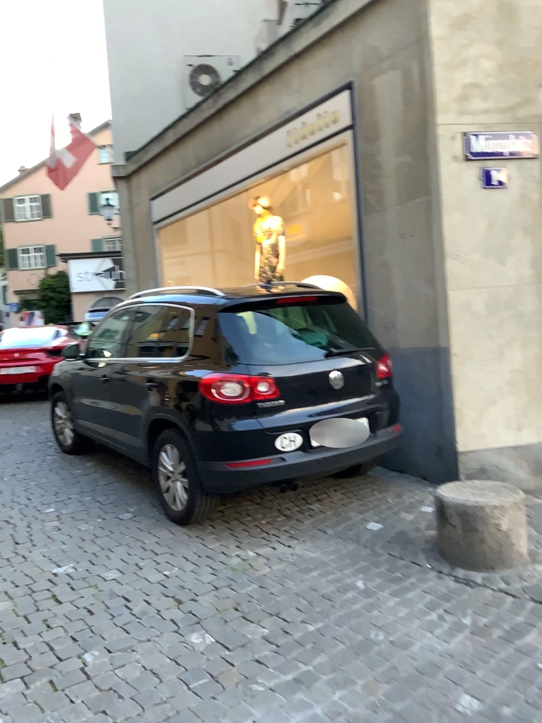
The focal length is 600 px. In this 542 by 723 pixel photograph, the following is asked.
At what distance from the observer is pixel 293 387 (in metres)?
3.94

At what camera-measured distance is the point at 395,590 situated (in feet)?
10.3

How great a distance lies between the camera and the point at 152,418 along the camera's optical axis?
14.9ft

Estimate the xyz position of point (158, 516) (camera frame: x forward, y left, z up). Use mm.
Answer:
(4258, 791, -1156)

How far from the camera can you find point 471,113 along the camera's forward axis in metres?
4.51

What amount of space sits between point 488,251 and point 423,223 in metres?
0.54

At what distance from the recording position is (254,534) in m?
3.92

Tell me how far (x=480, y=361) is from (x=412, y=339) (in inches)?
23.1

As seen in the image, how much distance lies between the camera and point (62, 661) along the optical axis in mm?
2506

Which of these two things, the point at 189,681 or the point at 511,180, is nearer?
the point at 189,681

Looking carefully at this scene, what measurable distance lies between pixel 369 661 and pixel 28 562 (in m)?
2.08

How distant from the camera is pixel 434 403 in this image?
4.75m

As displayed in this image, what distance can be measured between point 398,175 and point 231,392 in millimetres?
2472

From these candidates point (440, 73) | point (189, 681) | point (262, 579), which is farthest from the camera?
point (440, 73)

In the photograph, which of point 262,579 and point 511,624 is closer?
point 511,624

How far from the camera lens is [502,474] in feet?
14.5

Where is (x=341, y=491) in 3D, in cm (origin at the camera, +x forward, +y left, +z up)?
(468, -56, -107)

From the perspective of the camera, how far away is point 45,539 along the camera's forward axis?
3850mm

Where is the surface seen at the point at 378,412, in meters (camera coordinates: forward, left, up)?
(4.25, -0.77, -0.42)

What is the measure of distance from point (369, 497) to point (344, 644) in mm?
1963

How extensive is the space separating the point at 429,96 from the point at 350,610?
367cm

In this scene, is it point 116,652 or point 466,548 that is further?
point 466,548

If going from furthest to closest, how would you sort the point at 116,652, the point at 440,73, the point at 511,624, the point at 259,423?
1. the point at 440,73
2. the point at 259,423
3. the point at 511,624
4. the point at 116,652
